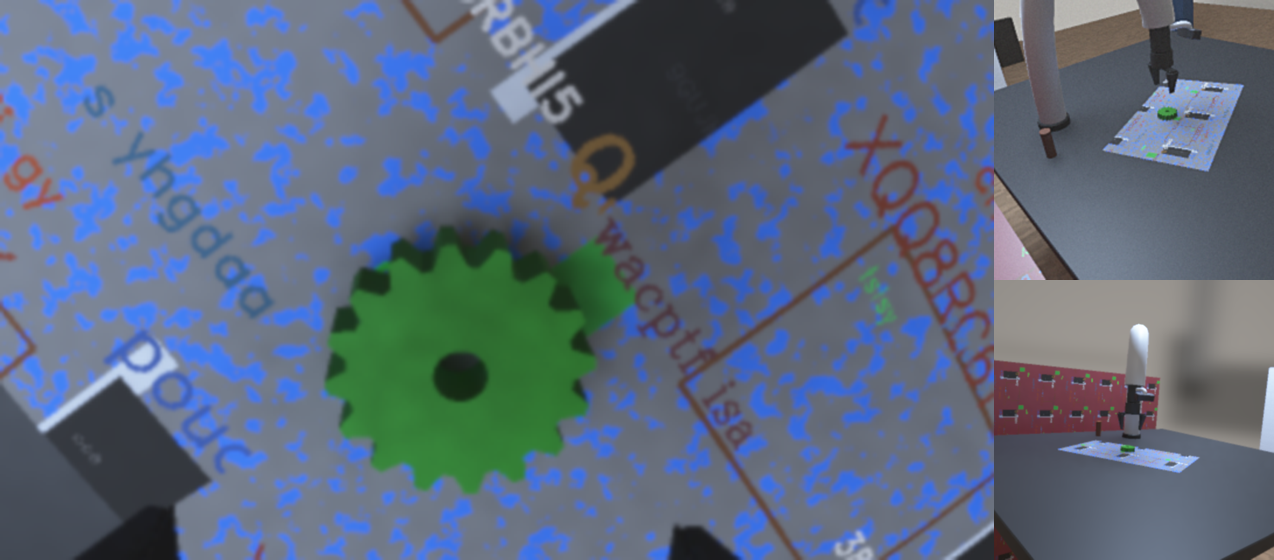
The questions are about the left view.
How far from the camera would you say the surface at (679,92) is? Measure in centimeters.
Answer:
Looks like 19.4 centimeters.
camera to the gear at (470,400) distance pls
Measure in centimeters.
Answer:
It's 19.3 centimeters away.
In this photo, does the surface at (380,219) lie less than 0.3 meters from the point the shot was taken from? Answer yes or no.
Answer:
yes
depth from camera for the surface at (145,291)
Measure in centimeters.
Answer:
Somewhere near 19.7 centimeters.
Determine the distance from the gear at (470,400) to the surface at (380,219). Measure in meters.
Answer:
The distance is about 0.042 meters.
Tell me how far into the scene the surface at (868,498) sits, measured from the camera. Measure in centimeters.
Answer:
The depth is 22.9 centimeters.
